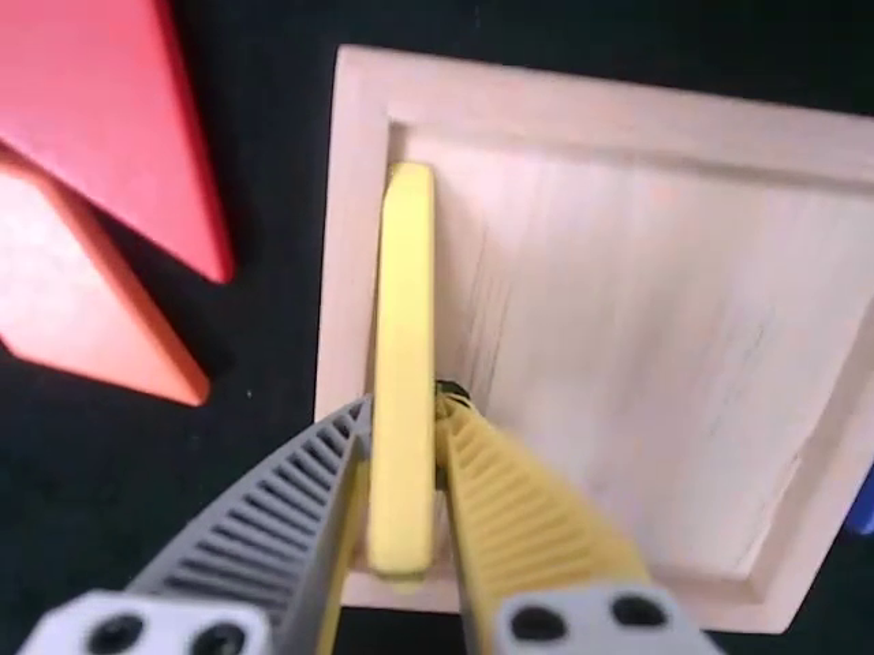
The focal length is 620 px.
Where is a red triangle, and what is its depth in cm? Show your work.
Location: (96, 96)
Edge pixels: (35, 160), (197, 120)
Size in pixels = √((197 - 35)² + (160 - 120)²) = 167 px
Real size ≈ 2.8 cm
Depth = focal length · real size / size in pixels = 620 · 2.8 / 167 = 10.4 cm
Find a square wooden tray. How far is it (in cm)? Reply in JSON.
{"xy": [653, 292], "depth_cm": 12.3}
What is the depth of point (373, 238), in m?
0.114
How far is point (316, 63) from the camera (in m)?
0.107
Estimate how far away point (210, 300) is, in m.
0.123
